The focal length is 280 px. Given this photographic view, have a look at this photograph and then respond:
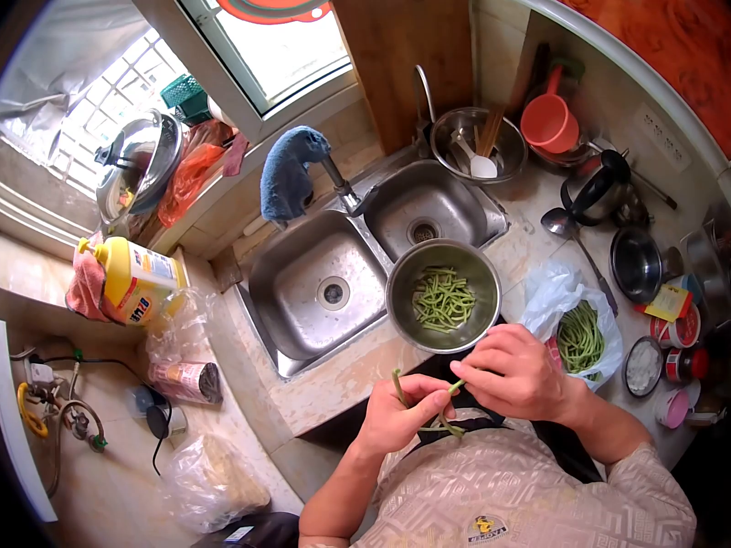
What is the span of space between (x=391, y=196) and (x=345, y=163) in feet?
0.57

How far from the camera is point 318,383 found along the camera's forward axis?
632mm

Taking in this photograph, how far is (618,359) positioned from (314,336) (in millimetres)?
803

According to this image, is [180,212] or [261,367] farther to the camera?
[261,367]

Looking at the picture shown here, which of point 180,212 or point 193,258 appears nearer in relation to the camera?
point 180,212

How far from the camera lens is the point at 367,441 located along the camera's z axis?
263 mm

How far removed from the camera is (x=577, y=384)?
0.23 meters

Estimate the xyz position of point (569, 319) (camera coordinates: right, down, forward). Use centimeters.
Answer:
(43.3, 9.9, 47.9)

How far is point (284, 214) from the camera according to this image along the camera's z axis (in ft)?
1.38

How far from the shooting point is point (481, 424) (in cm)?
35.7

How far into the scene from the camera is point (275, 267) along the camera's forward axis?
849 millimetres

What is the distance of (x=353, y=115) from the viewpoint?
24.83 inches

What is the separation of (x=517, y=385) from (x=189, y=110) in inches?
34.60

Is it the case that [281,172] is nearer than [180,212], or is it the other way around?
[281,172]

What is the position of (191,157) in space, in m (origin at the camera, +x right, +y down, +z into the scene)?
(-0.432, -0.277, 0.546)

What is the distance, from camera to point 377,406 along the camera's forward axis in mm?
274

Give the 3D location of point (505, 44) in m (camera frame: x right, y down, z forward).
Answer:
(0.305, -0.533, 0.423)

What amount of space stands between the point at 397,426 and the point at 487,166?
598 millimetres

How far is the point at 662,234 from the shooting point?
1.259 feet

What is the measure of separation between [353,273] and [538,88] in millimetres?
775

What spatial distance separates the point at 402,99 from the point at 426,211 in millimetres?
363
